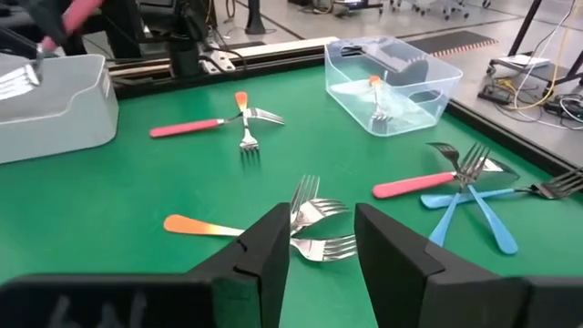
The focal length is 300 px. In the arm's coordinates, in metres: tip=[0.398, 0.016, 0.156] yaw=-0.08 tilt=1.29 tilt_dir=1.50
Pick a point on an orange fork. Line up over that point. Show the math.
Orange fork: at (199, 227)
Going straight down, the gripper lands: below the image
Gap right in the image ≈ -0.111 m
Gap up in the image ≈ 0.126 m
Image right, in the arm's axes = (cos(yaw), sin(yaw)) = (cos(-0.08), sin(-0.08)) = (0.997, -0.080)
Image up, in the arm's axes = (-sin(yaw), cos(yaw)) = (0.080, 0.997)
Move = gap right × image right + gap up × image up = -0.111 × (0.997, -0.080) + 0.126 × (0.080, 0.997) = (-0.101, 0.135) m
Target = tip + move = (0.398, 0.016) + (-0.101, 0.135) = (0.297, 0.151) m
Distance to move = √((-0.101)² + 0.135²) = 0.169 m
Lined up already (within 0.02 m)? 0.169 ≥ 0.02, so no
